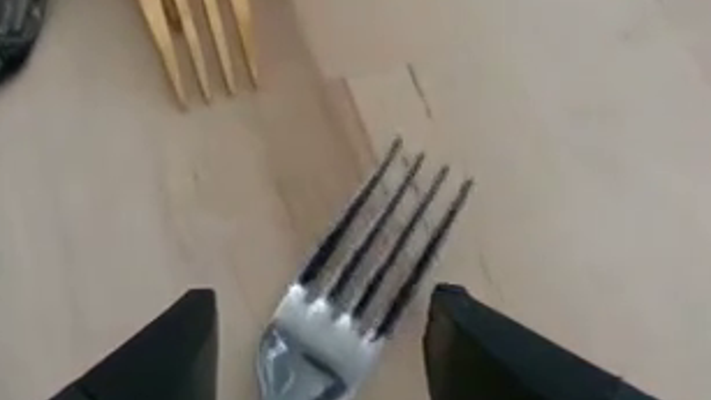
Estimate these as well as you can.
the silver fork at (348, 280) farther than the point at (147, 366) by - 8 cm
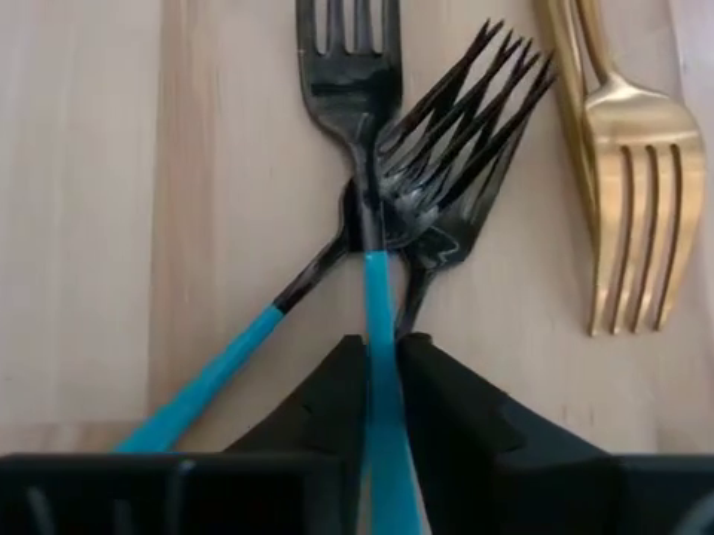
the blue-handled fork at (372, 253) farther than the point at (509, 412) by - 3 cm
